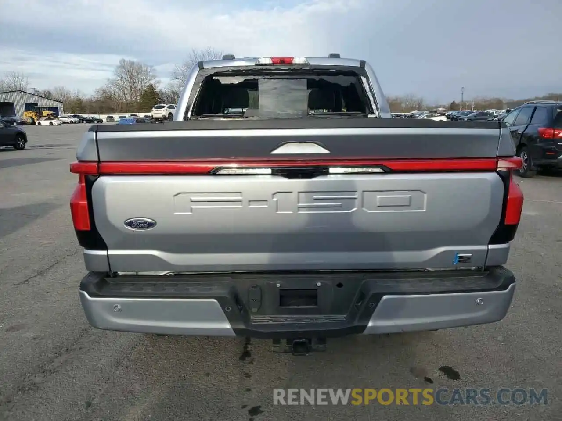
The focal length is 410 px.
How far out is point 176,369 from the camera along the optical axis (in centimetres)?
292

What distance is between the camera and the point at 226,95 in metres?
4.60

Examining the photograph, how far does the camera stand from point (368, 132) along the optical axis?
216 cm

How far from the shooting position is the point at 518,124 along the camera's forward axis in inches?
434

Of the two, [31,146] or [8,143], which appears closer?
[8,143]

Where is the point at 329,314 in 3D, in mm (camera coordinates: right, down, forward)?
(278, 590, 2350)

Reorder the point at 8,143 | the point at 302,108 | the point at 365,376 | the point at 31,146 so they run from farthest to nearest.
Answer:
the point at 31,146
the point at 8,143
the point at 302,108
the point at 365,376

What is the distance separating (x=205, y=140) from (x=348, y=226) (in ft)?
2.89

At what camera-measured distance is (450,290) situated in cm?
224

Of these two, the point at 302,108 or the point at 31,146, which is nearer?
the point at 302,108

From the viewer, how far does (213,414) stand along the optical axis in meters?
2.47

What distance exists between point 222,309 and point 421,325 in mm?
1099

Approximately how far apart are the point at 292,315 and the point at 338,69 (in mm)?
2745

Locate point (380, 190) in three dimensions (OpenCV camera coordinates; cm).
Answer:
(52, -11, 218)

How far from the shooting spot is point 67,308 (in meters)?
3.85

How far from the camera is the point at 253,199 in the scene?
7.11ft

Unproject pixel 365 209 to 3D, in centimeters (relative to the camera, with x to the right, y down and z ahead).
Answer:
(45, 0, 219)

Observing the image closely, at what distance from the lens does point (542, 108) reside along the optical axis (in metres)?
10.1

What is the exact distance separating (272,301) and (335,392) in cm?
86

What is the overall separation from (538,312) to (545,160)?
7620mm

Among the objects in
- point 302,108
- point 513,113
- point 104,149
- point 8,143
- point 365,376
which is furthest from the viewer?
point 8,143

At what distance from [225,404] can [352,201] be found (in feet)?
4.91
